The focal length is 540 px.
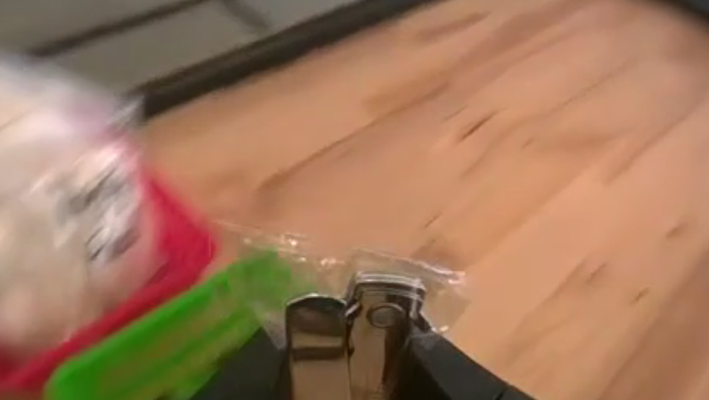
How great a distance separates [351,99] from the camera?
0.44m

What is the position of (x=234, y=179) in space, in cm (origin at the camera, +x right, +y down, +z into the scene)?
(-8.1, -1.3, 36.0)

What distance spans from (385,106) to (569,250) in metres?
0.17

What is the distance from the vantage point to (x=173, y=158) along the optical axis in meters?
0.36

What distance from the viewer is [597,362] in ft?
1.04

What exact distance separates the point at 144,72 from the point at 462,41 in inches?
61.23

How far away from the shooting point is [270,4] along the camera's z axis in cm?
225.5

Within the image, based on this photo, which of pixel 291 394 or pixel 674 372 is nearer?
pixel 291 394

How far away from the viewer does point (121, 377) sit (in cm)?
21.6

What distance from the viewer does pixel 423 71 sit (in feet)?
1.60

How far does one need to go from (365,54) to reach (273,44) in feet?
0.28

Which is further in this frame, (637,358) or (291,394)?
(637,358)

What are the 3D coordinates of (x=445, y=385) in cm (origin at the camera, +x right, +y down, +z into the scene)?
(1.2, 2.6, 7.5)

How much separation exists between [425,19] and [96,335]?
44.6 cm

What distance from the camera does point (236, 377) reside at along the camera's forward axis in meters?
0.07

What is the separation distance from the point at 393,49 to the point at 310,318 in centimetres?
44.1

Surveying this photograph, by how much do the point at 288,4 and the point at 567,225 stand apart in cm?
210.1

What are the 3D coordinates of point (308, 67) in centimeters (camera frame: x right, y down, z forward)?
(-4.0, -11.0, 46.0)

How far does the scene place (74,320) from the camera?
0.727 ft

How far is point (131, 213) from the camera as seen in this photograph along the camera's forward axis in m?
0.25

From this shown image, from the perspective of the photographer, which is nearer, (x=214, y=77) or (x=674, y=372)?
(x=674, y=372)

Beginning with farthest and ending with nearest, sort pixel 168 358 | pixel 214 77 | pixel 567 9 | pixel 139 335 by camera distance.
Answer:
pixel 567 9 → pixel 214 77 → pixel 168 358 → pixel 139 335

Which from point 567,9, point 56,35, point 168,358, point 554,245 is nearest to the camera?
point 168,358
